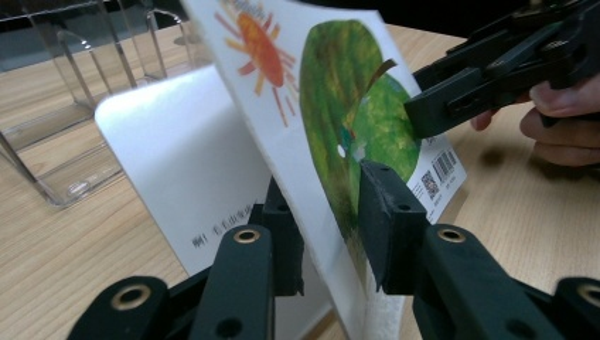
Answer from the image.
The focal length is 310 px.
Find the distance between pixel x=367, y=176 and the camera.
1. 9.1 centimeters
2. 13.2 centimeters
1
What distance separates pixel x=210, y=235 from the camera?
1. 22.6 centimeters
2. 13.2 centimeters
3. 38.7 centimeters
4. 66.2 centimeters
2
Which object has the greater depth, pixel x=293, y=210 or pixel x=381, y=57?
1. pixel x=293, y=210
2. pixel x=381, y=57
2
